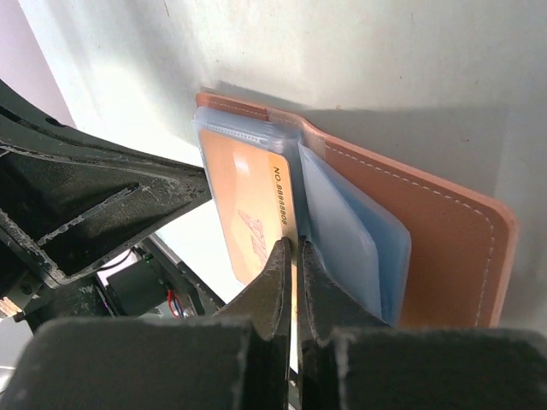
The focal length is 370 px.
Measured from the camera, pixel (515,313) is 9 centimeters away.
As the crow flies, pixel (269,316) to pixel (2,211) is 14 centimeters.
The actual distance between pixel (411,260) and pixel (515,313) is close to 3 centimeters.
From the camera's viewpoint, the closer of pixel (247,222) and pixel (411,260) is pixel (411,260).
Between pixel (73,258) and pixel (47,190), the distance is 3 centimeters.
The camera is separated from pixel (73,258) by 18 centimeters.
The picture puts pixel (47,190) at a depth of 17 centimeters.
